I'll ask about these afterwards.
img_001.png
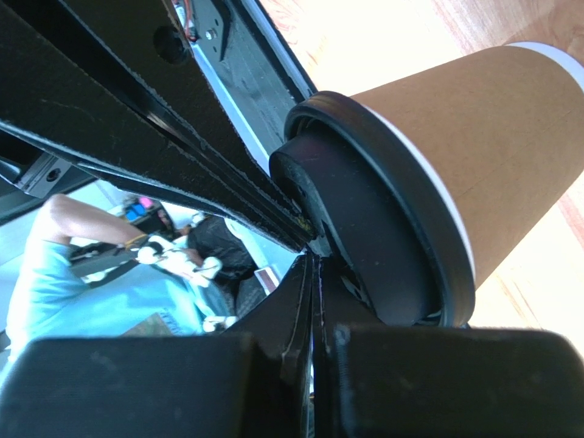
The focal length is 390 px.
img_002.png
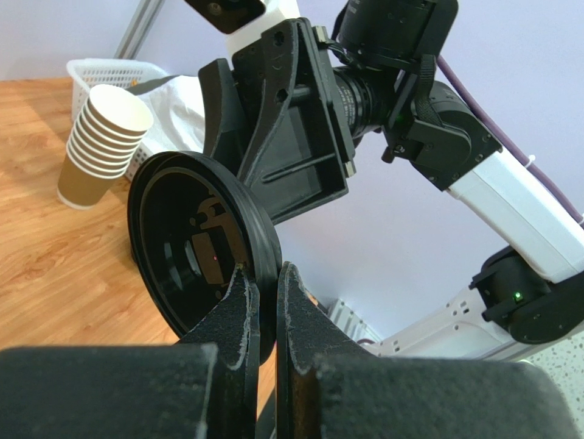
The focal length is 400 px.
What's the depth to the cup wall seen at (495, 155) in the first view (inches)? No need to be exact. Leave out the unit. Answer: 4
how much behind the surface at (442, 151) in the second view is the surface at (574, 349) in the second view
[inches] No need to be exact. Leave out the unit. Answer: 72
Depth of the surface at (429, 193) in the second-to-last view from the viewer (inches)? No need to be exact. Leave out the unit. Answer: 4
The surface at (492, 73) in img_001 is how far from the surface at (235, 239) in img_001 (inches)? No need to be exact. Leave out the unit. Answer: 37
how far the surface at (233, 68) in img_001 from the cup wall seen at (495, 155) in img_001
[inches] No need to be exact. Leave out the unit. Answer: 14
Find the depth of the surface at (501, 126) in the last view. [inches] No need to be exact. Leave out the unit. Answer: 27
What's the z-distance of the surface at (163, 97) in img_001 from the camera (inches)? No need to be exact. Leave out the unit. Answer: 4
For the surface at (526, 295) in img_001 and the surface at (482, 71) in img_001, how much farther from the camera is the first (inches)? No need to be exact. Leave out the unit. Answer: 4
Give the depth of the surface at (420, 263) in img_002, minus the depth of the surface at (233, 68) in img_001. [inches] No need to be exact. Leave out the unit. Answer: 17
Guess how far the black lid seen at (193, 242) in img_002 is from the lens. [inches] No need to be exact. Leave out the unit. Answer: 7
